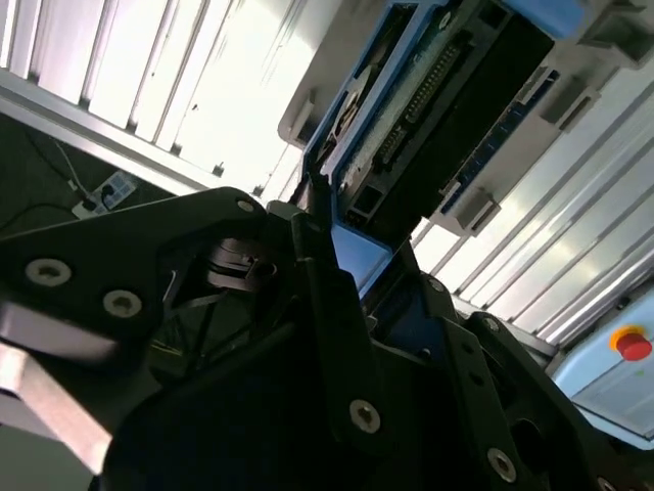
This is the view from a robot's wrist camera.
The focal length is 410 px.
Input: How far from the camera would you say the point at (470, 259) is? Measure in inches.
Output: Around 16.4 in.
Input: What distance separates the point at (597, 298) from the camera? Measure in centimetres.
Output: Around 44.3 cm.
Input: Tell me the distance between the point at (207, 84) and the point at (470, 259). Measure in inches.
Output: Around 11.7 in.
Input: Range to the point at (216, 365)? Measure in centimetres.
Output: Around 6.9 cm.
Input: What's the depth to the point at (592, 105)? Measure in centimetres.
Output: Around 30.7 cm.
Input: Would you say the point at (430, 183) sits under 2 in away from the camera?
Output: No.
